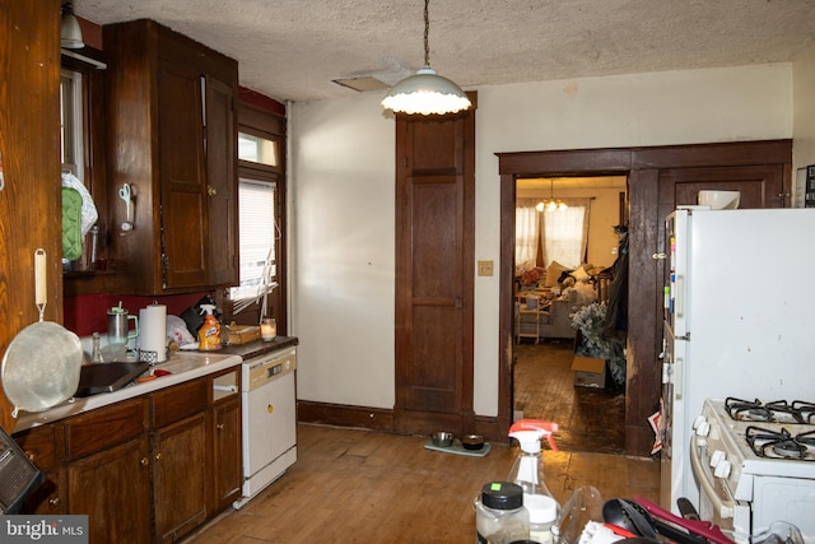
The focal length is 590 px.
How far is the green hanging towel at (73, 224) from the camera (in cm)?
252.5
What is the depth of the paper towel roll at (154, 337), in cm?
303.5
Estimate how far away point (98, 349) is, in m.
2.90
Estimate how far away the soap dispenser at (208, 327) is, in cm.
340.8
